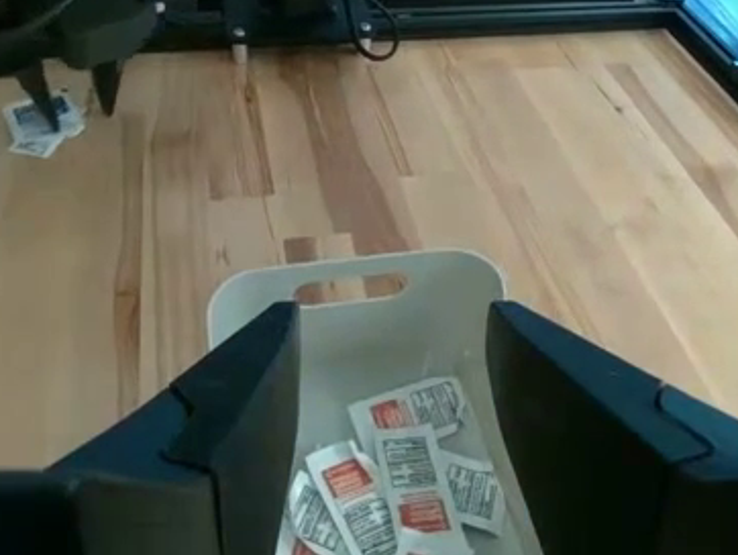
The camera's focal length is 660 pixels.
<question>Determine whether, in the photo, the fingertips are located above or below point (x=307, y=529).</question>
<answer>Above.</answer>
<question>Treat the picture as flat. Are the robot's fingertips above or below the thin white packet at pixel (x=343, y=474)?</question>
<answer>Above.</answer>
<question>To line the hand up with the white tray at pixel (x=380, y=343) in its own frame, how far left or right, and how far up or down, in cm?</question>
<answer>Right 1.0 centimetres / down 13.6 centimetres.</answer>
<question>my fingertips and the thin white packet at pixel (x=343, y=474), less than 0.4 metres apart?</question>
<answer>Yes.</answer>
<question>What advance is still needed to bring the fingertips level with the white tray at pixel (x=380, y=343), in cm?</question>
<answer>About 21.1 centimetres.</answer>
